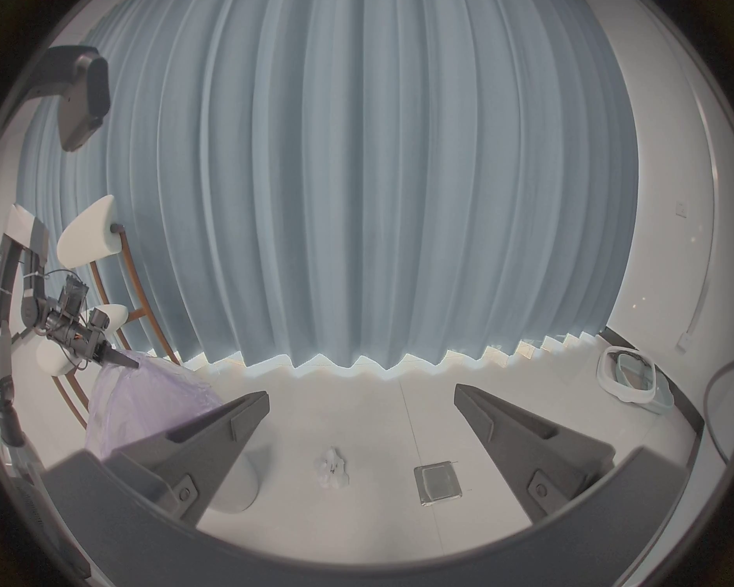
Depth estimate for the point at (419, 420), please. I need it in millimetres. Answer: 615 mm
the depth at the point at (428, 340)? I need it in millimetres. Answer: 814 mm
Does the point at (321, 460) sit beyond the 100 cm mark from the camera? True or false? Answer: false
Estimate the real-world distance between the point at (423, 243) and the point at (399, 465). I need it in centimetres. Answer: 70.9 cm
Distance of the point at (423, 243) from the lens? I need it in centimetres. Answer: 68.0 cm
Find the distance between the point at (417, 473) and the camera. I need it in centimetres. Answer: 44.7 cm
